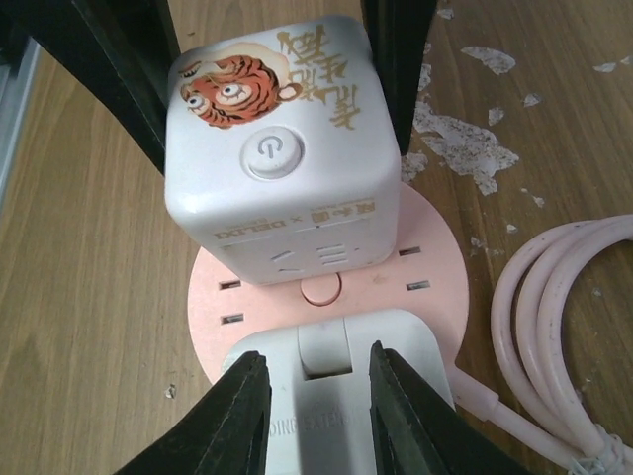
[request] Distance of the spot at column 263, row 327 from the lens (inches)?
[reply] about 5.3 inches
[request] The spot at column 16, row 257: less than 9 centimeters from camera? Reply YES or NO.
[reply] NO
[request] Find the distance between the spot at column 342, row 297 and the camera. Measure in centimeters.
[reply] about 13.3 centimeters
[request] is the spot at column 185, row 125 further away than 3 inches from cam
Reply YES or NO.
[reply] YES
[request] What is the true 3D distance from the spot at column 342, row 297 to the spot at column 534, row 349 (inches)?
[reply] about 2.7 inches
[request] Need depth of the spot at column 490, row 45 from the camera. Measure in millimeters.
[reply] about 199 millimeters
